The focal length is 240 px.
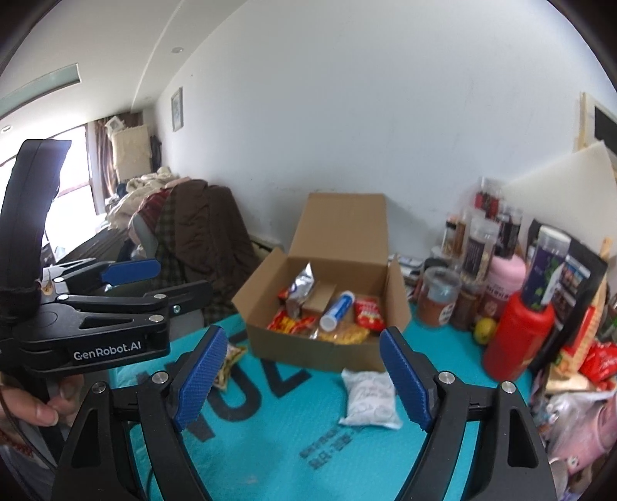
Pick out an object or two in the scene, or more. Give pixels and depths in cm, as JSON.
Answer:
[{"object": "white packet", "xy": [370, 396], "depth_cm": 27.4}, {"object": "open cardboard box", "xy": [308, 352], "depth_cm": 34.5}, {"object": "blue-and-white tube", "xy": [335, 310], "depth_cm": 40.6}]

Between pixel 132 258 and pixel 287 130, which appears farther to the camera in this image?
pixel 132 258

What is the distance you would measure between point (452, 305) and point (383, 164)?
0.421 meters

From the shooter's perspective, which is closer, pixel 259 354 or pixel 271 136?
pixel 259 354

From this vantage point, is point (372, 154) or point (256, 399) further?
point (372, 154)

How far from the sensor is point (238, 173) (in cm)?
115.6

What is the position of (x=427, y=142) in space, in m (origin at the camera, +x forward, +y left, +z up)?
(0.485, -0.310, 0.302)

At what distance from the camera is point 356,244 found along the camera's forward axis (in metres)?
0.546

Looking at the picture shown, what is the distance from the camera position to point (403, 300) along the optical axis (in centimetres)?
34.3

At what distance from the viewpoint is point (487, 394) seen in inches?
2.42

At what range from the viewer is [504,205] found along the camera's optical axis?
0.330m

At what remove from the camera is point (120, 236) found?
903 millimetres

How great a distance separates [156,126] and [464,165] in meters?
3.178

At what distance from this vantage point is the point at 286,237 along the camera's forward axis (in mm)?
1048

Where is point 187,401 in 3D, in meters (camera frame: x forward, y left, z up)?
(0.068, 0.042, -0.050)

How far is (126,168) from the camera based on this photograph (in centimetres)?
211.4

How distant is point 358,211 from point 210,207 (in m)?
0.606

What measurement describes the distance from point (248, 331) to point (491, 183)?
56.6 cm
